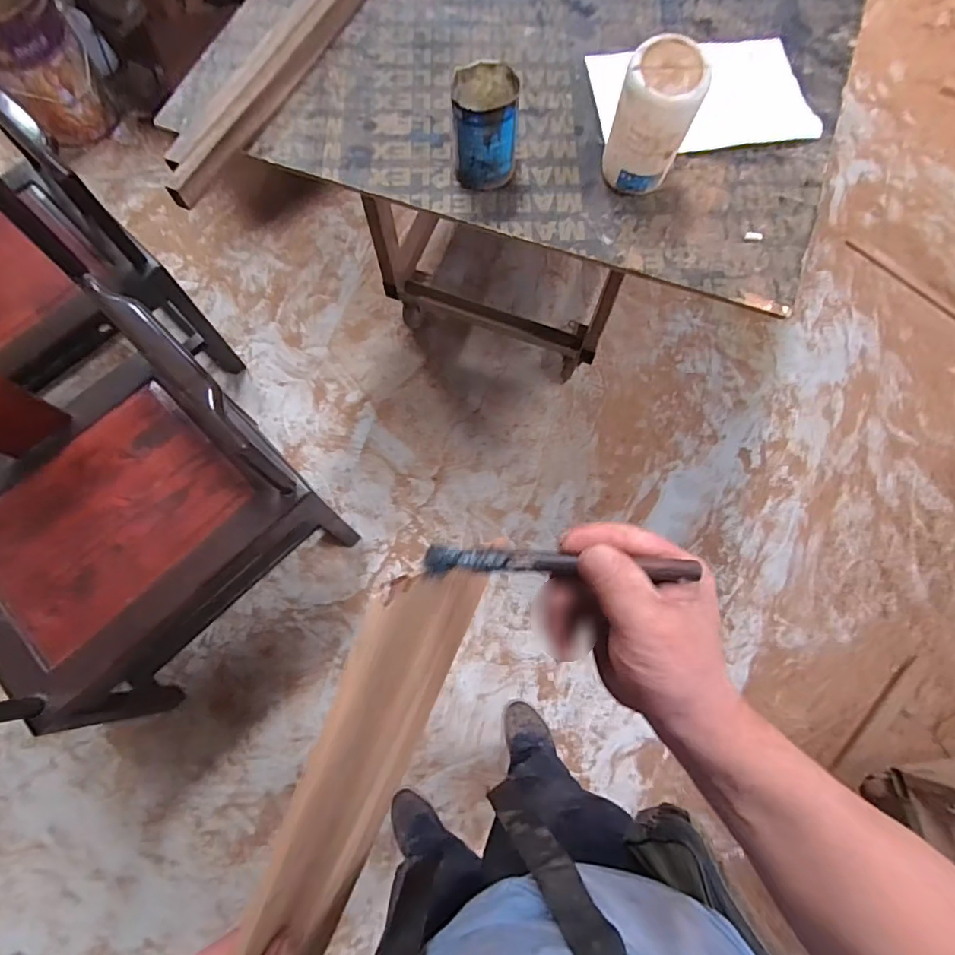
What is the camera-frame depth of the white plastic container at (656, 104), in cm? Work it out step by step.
Opposite edges: (685, 36), (616, 192)
Physical span across the line of sight: about 20.9 cm
Span in pixels = sqrt((685 - 616)^2 + (192 - 36)^2) = 171 px
Focal length: about 520 px
Distance from the camera = focal length * physical span / span in pixels = 520 * 20.9 / 171 = 63.6 cm
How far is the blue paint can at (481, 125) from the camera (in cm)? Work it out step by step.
Opposite edges: (485, 61), (485, 191)
Physical span across the line of sight: about 16.7 cm
Span in pixels = 191 - 61 = 130 px
Distance from the camera = focal length * physical span / span in pixels = 520 * 16.7 / 130 = 66.8 cm
